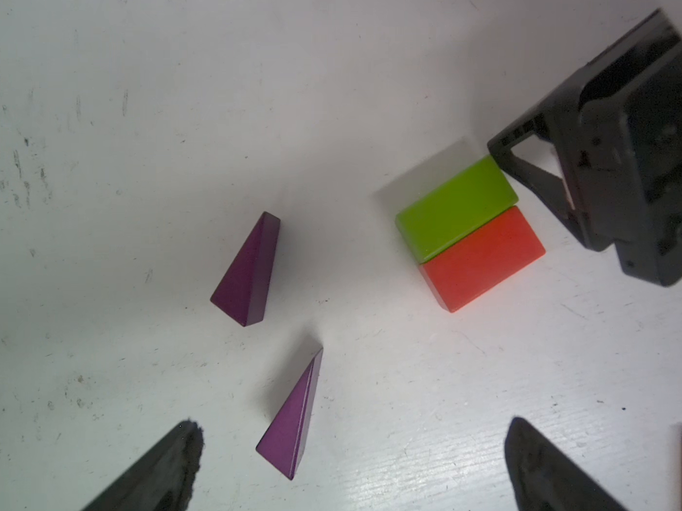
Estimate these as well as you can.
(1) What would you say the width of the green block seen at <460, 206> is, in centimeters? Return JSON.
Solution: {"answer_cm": 3}
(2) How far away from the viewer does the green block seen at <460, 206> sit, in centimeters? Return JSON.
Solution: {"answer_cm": 18}
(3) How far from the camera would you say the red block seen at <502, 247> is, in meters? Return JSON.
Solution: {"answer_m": 0.18}
